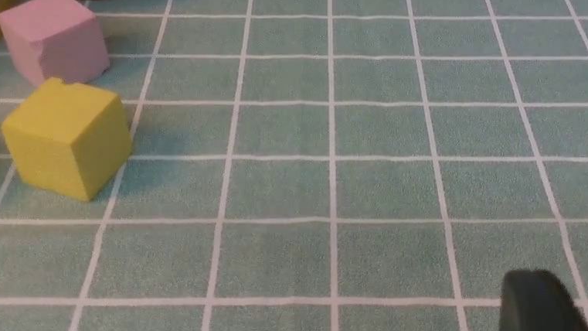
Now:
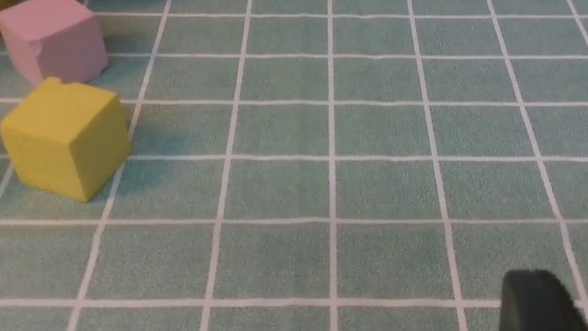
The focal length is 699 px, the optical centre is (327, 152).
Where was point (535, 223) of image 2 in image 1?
[534, 223]
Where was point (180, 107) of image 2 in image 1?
[181, 108]
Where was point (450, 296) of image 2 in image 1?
[450, 295]
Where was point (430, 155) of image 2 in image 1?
[430, 156]
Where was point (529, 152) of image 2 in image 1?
[528, 153]
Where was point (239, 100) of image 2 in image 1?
[239, 100]
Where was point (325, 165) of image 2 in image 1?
[326, 165]
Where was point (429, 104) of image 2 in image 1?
[428, 105]
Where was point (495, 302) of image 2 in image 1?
[495, 301]
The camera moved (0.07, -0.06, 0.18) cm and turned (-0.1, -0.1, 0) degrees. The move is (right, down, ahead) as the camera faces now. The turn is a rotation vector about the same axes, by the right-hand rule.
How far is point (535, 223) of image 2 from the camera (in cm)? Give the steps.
In image 1: (534, 223)
Lens distortion: small
Corrected for the turn = (534, 223) rotated by (0.1, 0.1, 0) degrees = (535, 222)
Shift in y = 222 - 223 = -1 px, too small to triangulate
Estimated depth ~ 29.9 cm
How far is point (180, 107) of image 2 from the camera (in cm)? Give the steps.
In image 1: (181, 108)
Lens distortion: small
Corrected for the turn = (181, 108) rotated by (0.1, 0.1, 0) degrees = (182, 107)
Shift in x = 182 - 180 = 2 px, too small to triangulate
Estimated depth ~ 35.5 cm
